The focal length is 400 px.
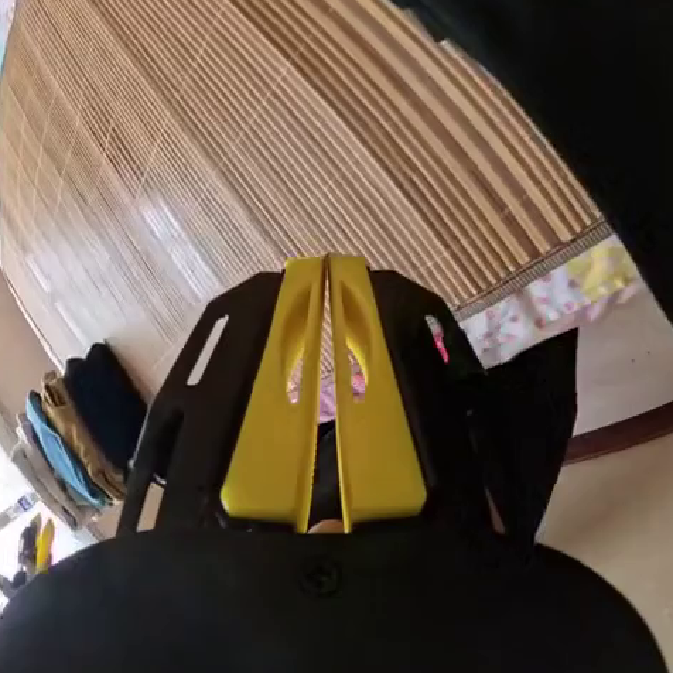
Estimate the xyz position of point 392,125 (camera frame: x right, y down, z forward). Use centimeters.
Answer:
(4.2, -15.1, 25.7)

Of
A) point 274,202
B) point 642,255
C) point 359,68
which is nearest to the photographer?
point 642,255

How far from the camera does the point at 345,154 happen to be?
28.9 centimetres

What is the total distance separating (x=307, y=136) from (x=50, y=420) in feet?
2.964

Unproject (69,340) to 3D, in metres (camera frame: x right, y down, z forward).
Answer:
(-0.810, 0.037, 1.052)

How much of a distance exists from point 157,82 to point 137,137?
0.089m

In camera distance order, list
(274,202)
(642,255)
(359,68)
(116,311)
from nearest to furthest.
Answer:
(642,255), (359,68), (274,202), (116,311)

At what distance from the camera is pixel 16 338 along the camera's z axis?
1620mm

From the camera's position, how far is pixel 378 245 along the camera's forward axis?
1.063 feet

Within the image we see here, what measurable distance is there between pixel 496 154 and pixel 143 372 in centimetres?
79.3

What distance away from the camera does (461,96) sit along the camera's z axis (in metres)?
0.222

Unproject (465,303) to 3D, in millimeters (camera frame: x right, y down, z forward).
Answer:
(104, -25, 310)

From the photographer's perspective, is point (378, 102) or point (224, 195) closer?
point (378, 102)

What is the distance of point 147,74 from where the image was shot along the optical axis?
343mm

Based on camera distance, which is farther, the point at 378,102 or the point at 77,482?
the point at 77,482

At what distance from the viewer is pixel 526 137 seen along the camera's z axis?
0.218m

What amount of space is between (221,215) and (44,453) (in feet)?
2.979

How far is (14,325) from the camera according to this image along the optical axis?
1.620m

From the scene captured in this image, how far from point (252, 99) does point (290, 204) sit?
0.334 ft

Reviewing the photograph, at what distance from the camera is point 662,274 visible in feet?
0.575

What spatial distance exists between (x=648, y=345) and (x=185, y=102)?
3.555 feet

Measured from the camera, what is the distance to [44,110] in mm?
505

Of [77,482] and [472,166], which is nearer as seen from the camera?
[472,166]
